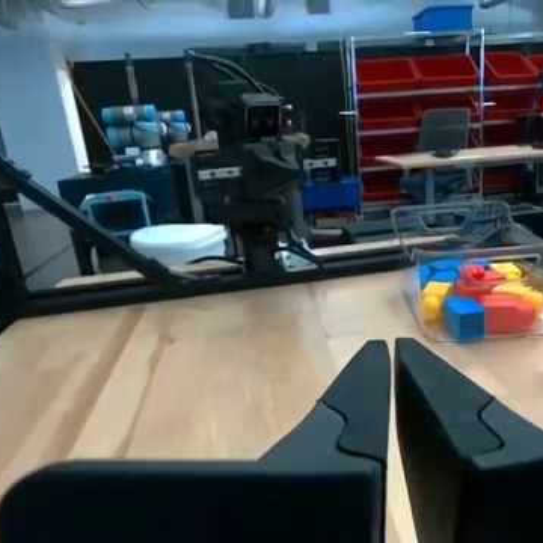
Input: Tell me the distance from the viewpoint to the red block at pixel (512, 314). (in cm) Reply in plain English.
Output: Estimated at 53.4 cm.
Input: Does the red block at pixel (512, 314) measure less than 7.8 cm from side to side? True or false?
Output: true
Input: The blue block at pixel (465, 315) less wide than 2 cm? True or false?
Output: false
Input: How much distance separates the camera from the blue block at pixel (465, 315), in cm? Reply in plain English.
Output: Its depth is about 52.5 cm.
